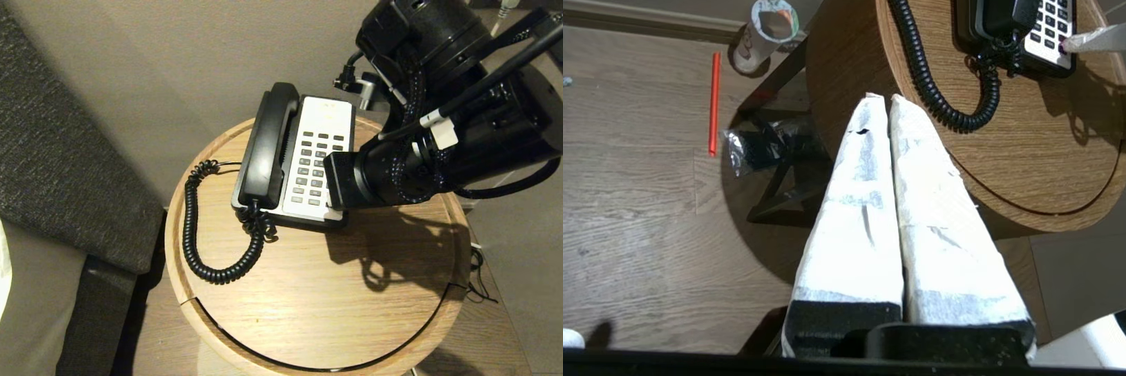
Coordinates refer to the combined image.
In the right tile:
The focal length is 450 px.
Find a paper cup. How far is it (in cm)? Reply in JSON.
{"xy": [768, 30], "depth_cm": 86.0}
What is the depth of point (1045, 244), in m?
1.23
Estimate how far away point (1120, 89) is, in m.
0.59
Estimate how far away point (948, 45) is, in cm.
44.7
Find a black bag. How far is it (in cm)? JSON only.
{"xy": [760, 145], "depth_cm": 94.0}
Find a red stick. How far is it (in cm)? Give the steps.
Pixel: (714, 102)
Edges: (712, 156), (717, 52)
Span in the image = sqrt((717 - 712)**2 + (156 - 52)**2) = 104 px
Real span ~ 22.8 cm
Depth = focal length * real span / span in the image = 450 * 22.8 / 104 = 98.7 cm
